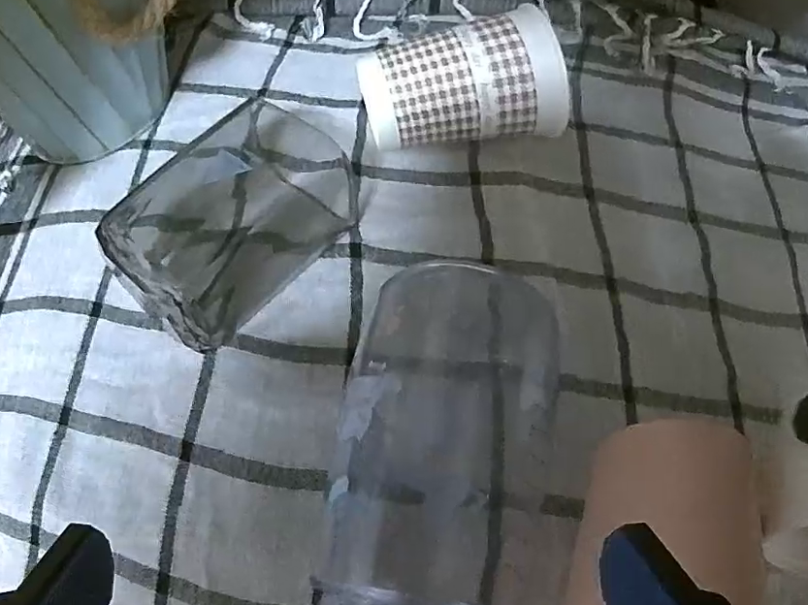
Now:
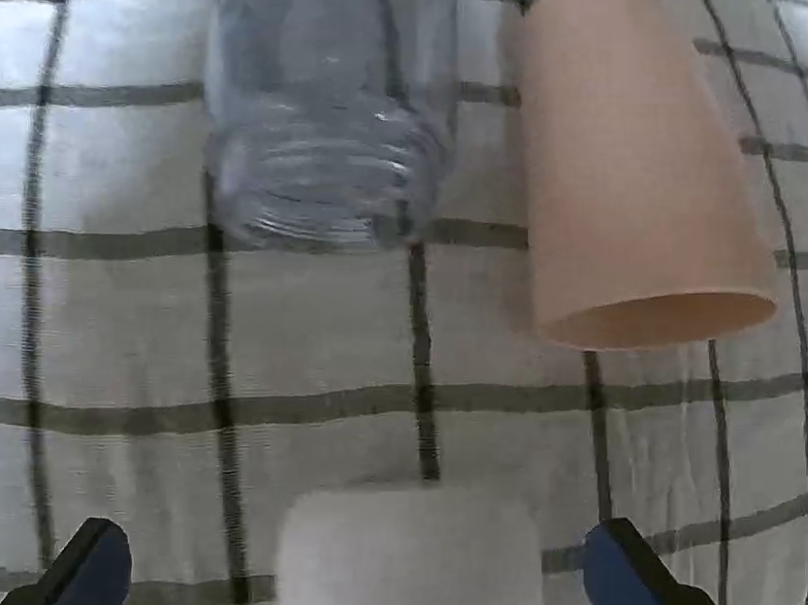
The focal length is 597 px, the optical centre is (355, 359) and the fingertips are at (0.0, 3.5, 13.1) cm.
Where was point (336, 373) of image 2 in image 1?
out of view
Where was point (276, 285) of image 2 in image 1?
out of view
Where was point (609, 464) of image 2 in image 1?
out of view
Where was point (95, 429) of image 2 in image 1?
out of view
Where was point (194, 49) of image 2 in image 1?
[322, 437]
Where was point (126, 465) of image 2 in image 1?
out of view
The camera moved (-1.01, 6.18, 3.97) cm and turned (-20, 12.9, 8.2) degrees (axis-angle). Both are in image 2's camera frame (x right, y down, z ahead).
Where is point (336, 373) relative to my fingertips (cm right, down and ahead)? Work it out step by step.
In image 1: out of view, so can't triangulate
Depth by eye ~ 17.5 cm
Right of the camera = (x - centre x) * depth / focal length = (336 - 355) * 17.5 / 597 = -0.6 cm
Down from the camera = (y - centre y) * depth / focal length = (373 - 359) * 17.5 / 597 = 0.4 cm
Offset = (right, down, depth) - fingertips = (-0.6, 0.4, 17.5) - (0.0, 3.5, 13.1) = (-0.6, -3.1, 4.4) cm
Would closing now pinch that exact spot? no
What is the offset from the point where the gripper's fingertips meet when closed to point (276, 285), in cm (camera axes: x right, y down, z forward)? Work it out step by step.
In image 1: out of view, so can't triangulate
Depth by eye ~ 17.5 cm
Right of the camera = (x - centre x) * depth / focal length = (276 - 355) * 17.5 / 597 = -2.3 cm
Down from the camera = (y - centre y) * depth / focal length = (285 - 359) * 17.5 / 597 = -2.2 cm
Offset = (right, down, depth) - fingertips = (-2.3, -2.2, 17.5) - (0.0, 3.5, 13.1) = (-2.3, -5.7, 4.4) cm
Would closing now pinch that exact spot? no
